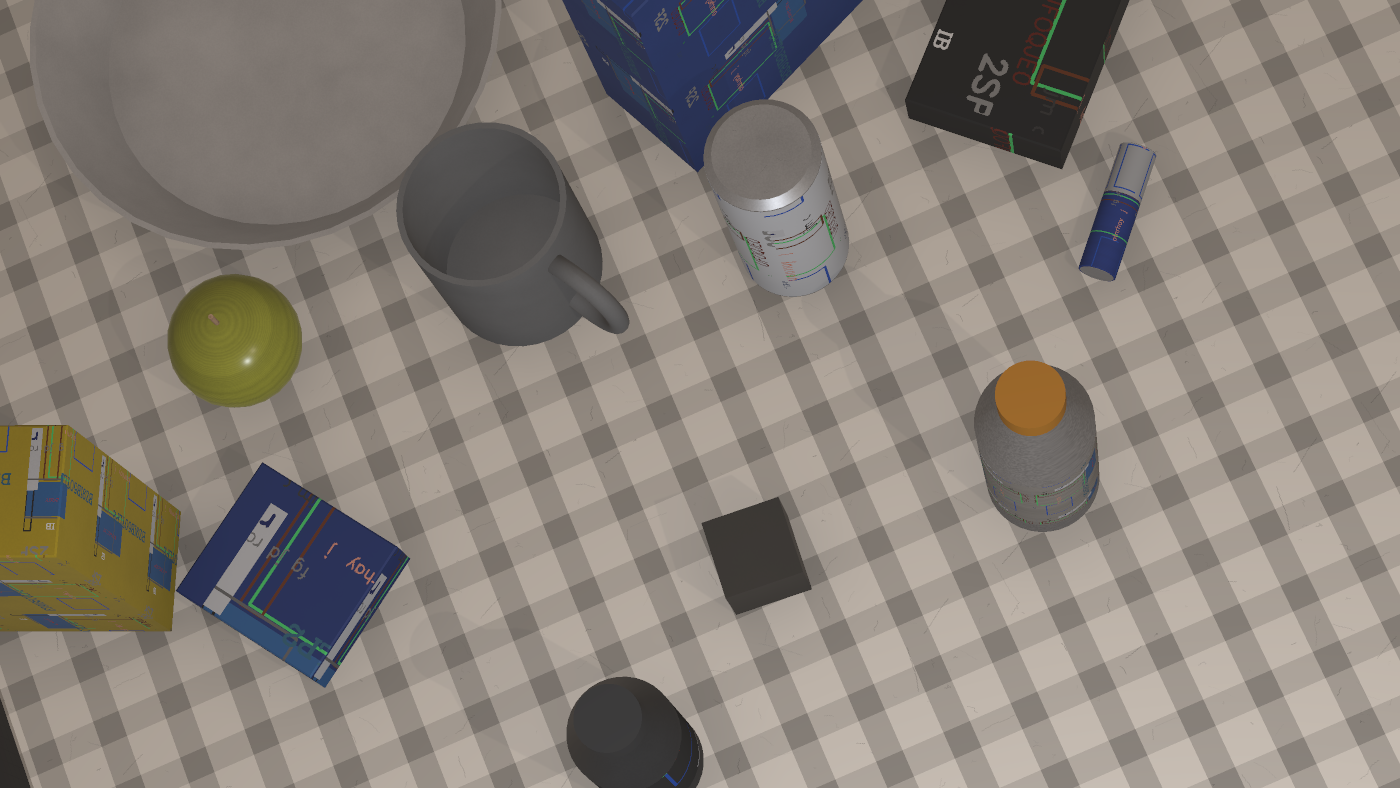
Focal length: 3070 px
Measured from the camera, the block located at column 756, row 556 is 141 centimetres away.
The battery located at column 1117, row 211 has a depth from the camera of 145 centimetres.
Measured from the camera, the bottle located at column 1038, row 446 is 132 centimetres away.
